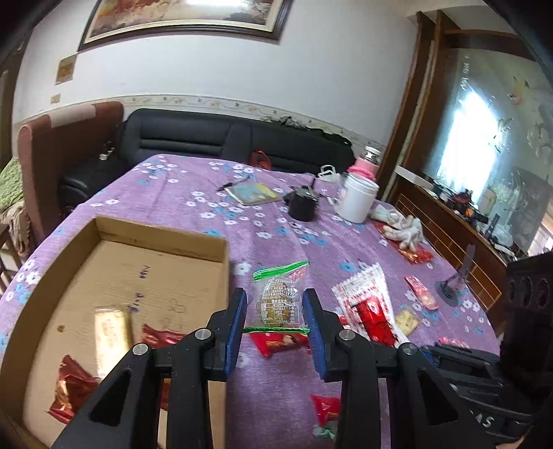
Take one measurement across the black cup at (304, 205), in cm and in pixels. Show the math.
Real size ~ 7.6 cm
Edges: (299, 187), (310, 221)
Apparent size = sqrt((310 - 299)**2 + (221 - 187)**2) = 36 px
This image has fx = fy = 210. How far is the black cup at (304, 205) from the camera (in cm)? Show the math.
Depth = focal length * real size / apparent size = 210 * 7.6 / 36 = 44.3 cm
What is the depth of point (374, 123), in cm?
156.7
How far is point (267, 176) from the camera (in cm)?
58.8
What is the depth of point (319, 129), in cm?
152.3
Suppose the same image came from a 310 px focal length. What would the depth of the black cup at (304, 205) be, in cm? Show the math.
Depth = focal length * real size / apparent size = 310 * 7.6 / 36 = 65.4 cm
